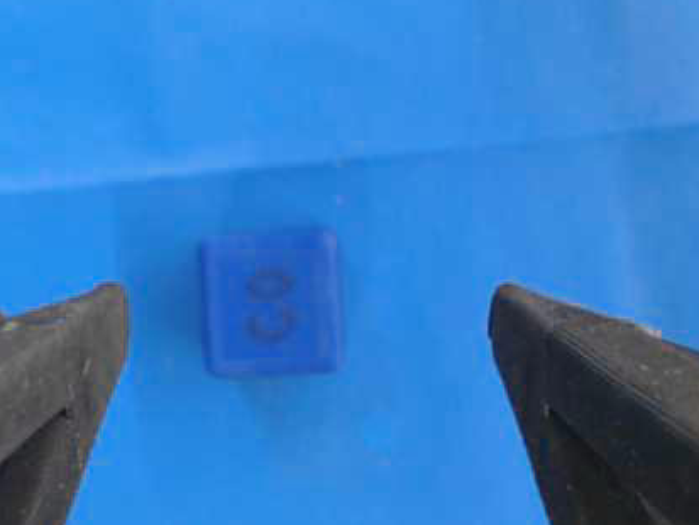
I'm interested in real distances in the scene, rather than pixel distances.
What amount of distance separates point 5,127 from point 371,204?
4.75 inches

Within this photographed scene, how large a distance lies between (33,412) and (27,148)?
0.771 feet

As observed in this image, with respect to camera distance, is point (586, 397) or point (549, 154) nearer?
point (586, 397)

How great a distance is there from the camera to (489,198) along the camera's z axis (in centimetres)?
34.7

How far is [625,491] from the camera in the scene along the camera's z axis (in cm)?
13.5

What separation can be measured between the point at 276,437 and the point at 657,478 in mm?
248

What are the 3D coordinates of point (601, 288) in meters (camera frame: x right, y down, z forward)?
(0.080, 0.008, 0.348)

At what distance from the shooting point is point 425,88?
34.6cm

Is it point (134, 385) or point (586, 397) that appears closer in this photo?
point (586, 397)

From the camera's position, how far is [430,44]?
346 mm

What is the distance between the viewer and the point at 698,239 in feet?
1.142

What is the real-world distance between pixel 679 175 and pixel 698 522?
26.6 cm

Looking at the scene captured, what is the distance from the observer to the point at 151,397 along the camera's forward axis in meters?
0.344

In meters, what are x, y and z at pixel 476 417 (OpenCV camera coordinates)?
(0.041, 0.050, 0.347)

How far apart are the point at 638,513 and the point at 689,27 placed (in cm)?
25.0

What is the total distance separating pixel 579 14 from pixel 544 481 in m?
0.235

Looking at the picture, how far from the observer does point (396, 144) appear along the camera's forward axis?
346mm

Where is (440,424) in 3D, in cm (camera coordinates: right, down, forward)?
(2.9, 5.2, 34.7)

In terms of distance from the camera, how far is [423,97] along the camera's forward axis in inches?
13.63

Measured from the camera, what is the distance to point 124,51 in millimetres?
344
